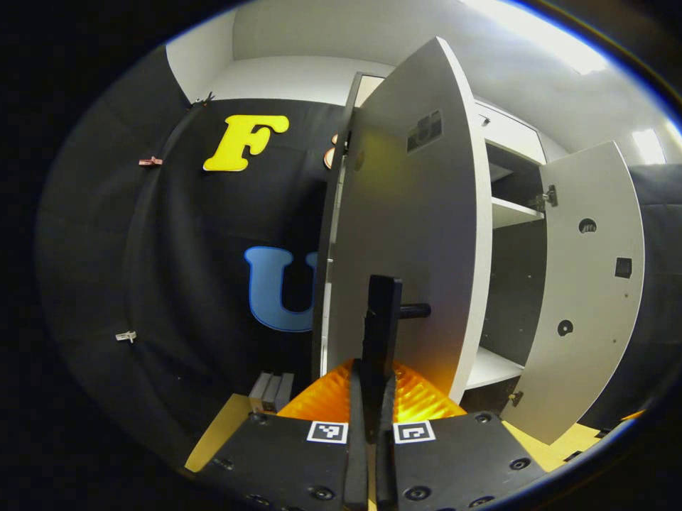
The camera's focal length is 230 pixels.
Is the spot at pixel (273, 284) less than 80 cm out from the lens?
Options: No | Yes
Yes
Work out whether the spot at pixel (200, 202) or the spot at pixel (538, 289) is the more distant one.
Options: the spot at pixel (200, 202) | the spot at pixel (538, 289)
the spot at pixel (200, 202)
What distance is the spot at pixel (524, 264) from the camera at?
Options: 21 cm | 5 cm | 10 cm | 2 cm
21 cm
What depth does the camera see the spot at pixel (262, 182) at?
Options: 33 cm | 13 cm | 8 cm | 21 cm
33 cm
